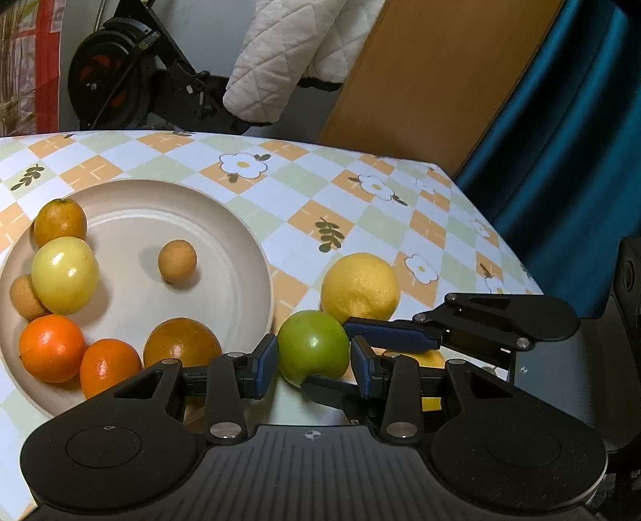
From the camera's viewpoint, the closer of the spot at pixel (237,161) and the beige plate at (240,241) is the beige plate at (240,241).
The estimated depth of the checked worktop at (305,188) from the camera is 331 mm.
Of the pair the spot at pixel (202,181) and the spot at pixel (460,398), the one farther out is the spot at pixel (202,181).
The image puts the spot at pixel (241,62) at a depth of 586 mm.
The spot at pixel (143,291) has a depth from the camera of 179 mm.
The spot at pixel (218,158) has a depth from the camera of 314 mm.
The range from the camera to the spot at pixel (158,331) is 133 mm.
